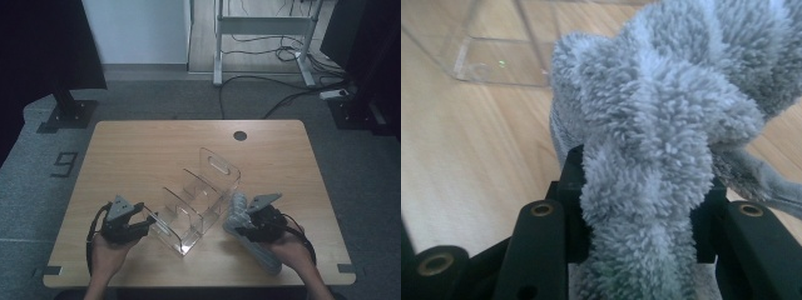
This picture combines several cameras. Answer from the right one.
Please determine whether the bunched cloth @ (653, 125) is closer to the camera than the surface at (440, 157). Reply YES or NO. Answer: YES
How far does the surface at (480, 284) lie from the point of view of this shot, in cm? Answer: Approximately 6.1cm
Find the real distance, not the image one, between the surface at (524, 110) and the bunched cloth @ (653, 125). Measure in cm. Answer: Approximately 15.1cm
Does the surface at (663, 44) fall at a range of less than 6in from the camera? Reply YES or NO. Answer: YES
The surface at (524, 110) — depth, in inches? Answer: Approximately 7.9in
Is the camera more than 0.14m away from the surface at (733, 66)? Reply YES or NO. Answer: NO
